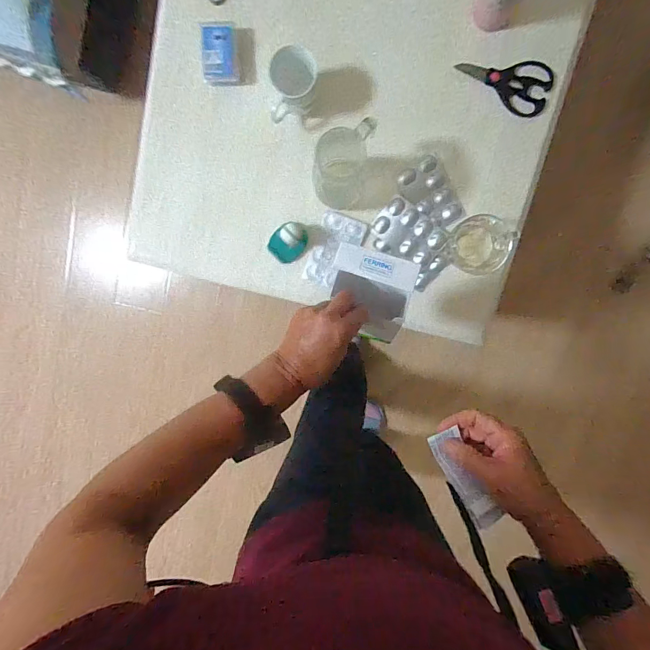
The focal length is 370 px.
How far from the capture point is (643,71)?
1.161 metres

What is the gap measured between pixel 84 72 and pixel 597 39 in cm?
163.7

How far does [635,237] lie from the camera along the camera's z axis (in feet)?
3.928

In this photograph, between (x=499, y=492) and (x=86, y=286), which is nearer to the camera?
(x=499, y=492)

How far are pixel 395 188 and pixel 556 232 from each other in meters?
1.041

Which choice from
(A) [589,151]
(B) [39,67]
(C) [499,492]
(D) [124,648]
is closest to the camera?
(D) [124,648]

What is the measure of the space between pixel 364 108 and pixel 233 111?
251 millimetres

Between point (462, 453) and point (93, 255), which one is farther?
point (93, 255)

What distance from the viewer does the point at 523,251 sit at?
5.023 ft

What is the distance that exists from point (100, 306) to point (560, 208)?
1742mm

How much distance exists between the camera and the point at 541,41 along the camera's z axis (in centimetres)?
64.9

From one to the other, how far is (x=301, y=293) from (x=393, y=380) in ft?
2.120

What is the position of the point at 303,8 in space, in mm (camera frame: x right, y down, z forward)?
(-40, -605, 698)

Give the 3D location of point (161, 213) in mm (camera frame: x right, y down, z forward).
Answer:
(-341, -233, 761)

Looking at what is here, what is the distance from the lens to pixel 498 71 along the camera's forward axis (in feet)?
2.231

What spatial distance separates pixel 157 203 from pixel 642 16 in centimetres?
155.6

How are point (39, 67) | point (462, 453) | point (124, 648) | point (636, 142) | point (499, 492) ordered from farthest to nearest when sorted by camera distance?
point (636, 142) → point (39, 67) → point (462, 453) → point (499, 492) → point (124, 648)

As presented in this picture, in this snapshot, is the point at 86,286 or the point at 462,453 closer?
the point at 462,453

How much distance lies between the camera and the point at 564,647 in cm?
32.0

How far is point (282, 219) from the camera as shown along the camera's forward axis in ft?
2.450

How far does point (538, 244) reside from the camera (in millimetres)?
1491

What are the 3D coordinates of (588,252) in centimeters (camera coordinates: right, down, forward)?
(96.0, -26.4, 133.0)

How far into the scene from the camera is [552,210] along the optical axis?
1408 mm
